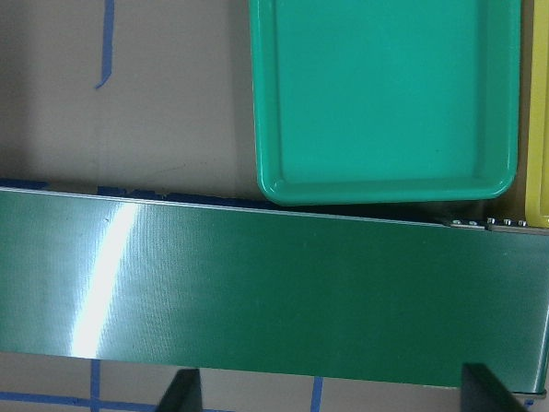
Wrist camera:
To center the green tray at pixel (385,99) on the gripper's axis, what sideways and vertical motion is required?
Right 0.076 m, then up 0.149 m.

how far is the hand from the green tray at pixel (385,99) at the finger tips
0.331 m.

